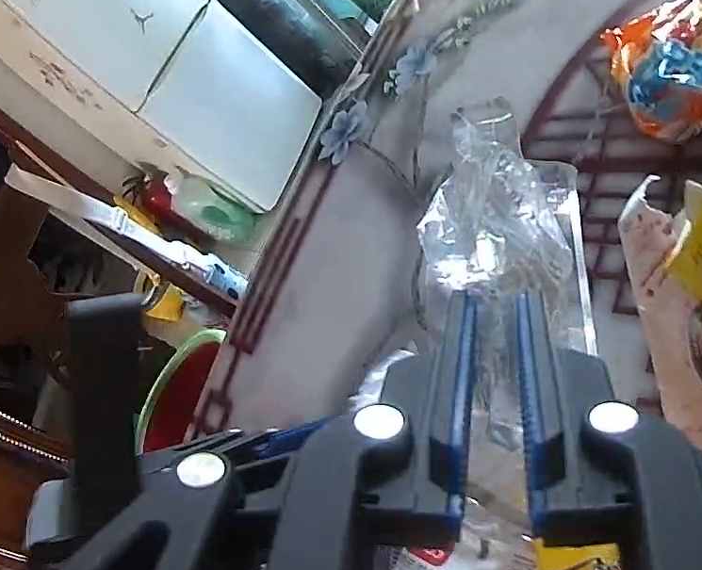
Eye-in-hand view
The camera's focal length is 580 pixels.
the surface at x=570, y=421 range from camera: 8.4 cm
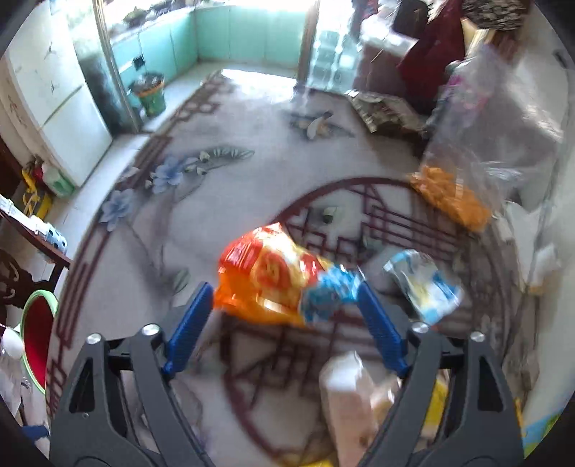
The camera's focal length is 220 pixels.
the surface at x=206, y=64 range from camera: 193.1 cm
